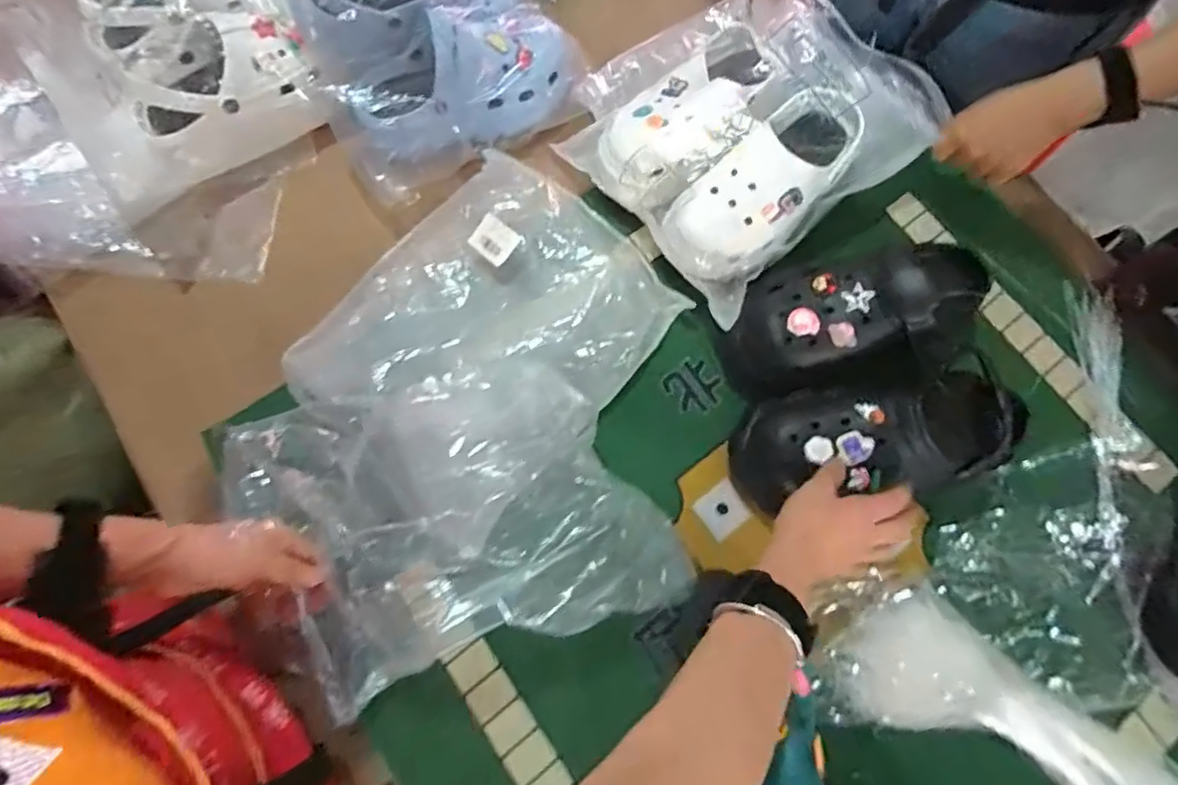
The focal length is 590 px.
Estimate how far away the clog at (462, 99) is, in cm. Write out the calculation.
Edge pixels: (350, 116), (574, 41)
True size ≈ 26.3 cm
Apparent size = sqrt((574 - 350)^2 + (116 - 41)^2) = 236 px
Depth = focal length * true size / apparent size = 590 * 26.3 / 236 = 65.8 cm
